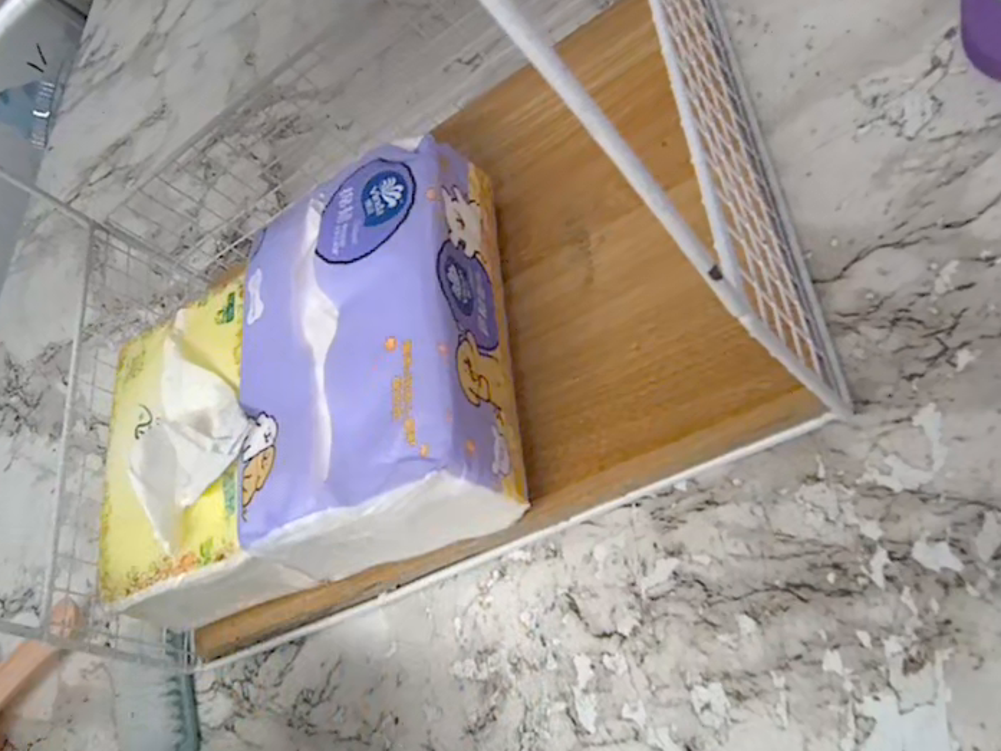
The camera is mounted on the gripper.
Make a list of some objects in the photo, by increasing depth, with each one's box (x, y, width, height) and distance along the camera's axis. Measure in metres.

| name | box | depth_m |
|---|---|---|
| purple tissue pack | [238, 138, 289, 442] | 0.325 |
| yellow tissue pack | [99, 276, 208, 350] | 0.373 |

